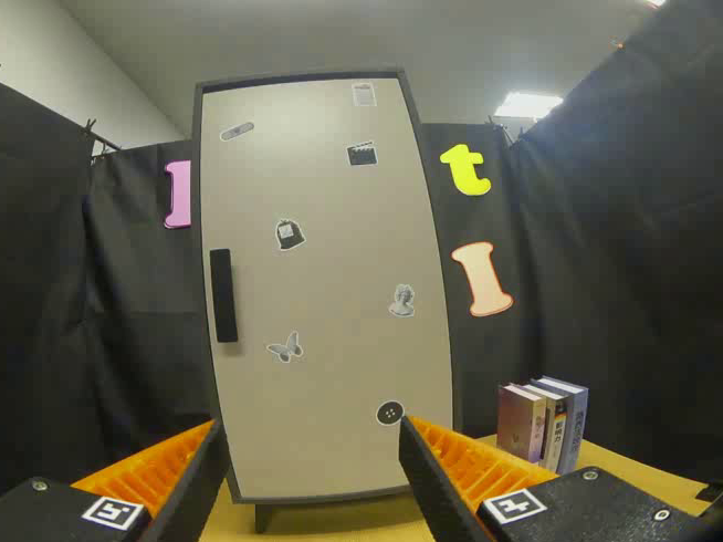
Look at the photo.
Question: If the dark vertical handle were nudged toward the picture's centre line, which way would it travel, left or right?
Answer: right

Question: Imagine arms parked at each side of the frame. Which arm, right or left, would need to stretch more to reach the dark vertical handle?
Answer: right

